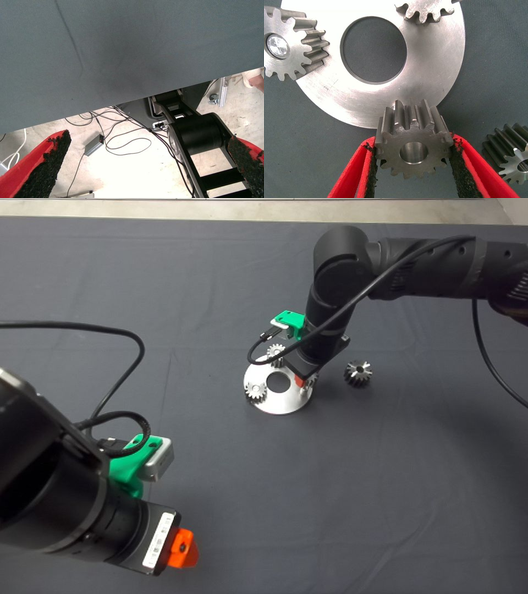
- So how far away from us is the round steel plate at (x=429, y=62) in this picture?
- 0.122m
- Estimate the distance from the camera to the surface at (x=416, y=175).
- 0.090m
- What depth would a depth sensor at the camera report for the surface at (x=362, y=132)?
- 0.158m
